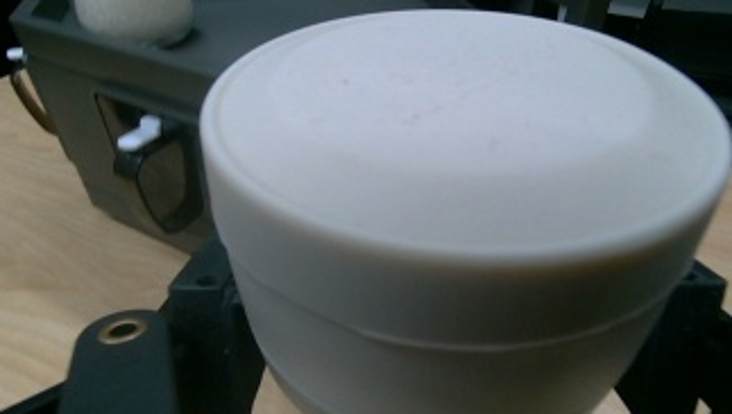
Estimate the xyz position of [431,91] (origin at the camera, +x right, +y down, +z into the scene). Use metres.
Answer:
(0.009, -0.016, 0.066)

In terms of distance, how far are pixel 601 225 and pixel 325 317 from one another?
3.1 centimetres

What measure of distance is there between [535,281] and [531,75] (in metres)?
0.034

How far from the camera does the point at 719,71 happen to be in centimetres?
105.5

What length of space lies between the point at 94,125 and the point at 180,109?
3.03 inches

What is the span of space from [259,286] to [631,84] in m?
0.057

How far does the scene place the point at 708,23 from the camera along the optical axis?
1.227 m

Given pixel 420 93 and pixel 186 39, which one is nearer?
pixel 420 93

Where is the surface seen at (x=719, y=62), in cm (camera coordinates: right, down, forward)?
(80.2, -32.9, 108.2)

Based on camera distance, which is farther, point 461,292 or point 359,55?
point 359,55

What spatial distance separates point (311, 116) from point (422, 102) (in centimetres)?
1.5

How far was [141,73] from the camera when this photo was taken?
0.236 metres

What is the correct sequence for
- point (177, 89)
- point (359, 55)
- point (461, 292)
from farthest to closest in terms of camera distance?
point (177, 89) > point (359, 55) > point (461, 292)

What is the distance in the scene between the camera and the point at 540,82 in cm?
6.8

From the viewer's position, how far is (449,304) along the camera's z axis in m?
0.050

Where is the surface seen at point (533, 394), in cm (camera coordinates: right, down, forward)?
(2.1, 2.3, 6.0)

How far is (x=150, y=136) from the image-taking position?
238 millimetres

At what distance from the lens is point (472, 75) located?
0.228 feet

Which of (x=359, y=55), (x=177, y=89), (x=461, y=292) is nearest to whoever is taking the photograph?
(x=461, y=292)

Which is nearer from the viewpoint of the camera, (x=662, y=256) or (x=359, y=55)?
(x=662, y=256)

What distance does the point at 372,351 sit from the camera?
0.057 meters

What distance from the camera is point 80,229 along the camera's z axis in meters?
0.324
